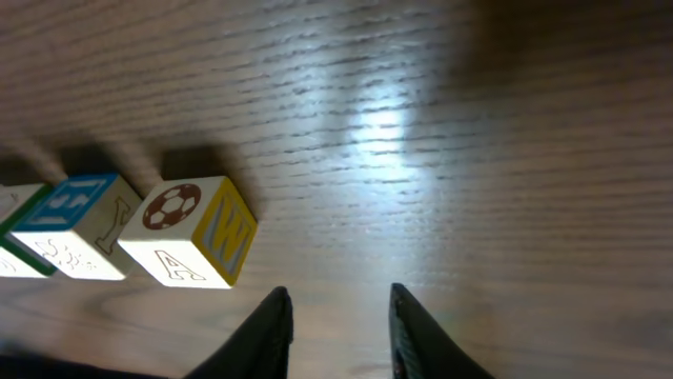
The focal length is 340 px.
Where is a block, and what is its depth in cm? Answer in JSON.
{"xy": [187, 235], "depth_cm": 10.4}
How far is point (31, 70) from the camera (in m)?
0.105
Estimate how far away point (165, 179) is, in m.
0.131
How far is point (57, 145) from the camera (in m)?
0.129
